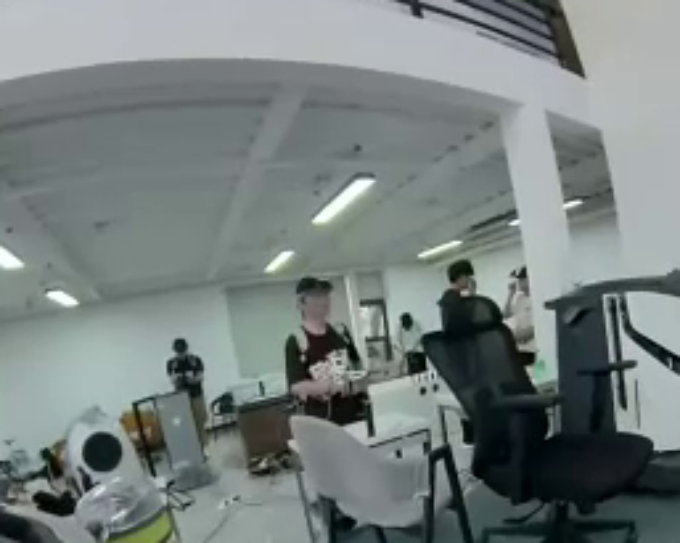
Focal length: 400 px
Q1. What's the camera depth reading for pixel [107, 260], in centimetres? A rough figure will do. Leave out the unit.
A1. 462

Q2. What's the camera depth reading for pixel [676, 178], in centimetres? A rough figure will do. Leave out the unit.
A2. 229

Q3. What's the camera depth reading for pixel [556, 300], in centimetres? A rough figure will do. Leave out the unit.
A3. 188

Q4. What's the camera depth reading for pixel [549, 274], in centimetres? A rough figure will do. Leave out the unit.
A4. 235

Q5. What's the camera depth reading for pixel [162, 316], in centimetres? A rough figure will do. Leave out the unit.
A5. 539

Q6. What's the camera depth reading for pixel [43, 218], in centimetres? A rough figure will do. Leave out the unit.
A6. 319

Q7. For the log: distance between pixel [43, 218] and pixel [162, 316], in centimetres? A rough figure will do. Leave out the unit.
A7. 248

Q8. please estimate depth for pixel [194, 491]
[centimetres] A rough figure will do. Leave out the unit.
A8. 338

